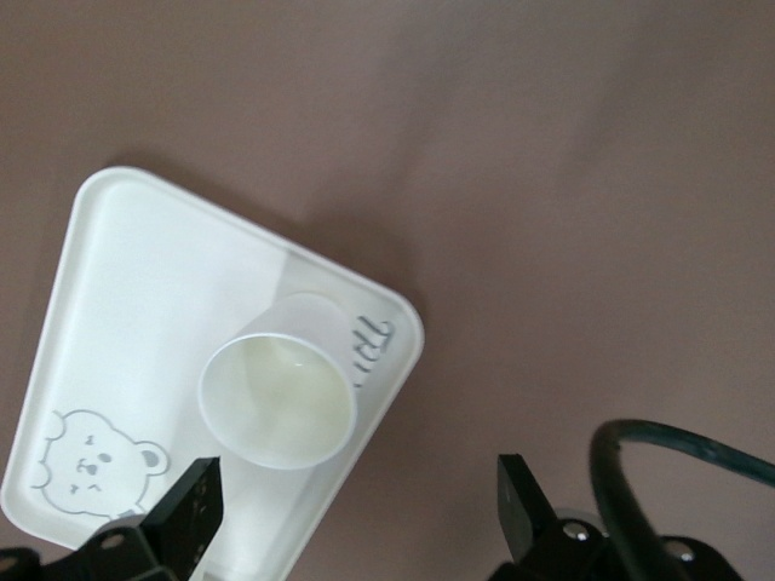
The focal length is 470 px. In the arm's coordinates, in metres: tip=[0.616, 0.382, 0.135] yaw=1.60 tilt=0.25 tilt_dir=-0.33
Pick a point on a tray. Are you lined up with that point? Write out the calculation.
Tray: at (165, 272)
Where the gripper would land: (389, 314)
Error right in the image ≈ -0.139 m
Error up in the image ≈ 0.026 m
Image right, in the arm's axes = (cos(yaw), sin(yaw)) = (cos(1.60), sin(1.60)) = (-0.029, 1.000)
Image up, in the arm's axes = (-sin(yaw), cos(yaw)) = (-1.000, -0.029)
Move = error right * image right + error up * image up = -0.139 * (-0.029, 1.000) + 0.026 * (-1.000, -0.029) = (-0.022, -0.140) m
New position = tip + move = (0.616, 0.382) + (-0.022, -0.140) = (0.594, 0.242) m
Length of the move = sqrt((-0.022)^2 + (-0.140)^2) = 0.142 m
Lined up (within 0.02 m)? 0.142 >= 0.02, so no
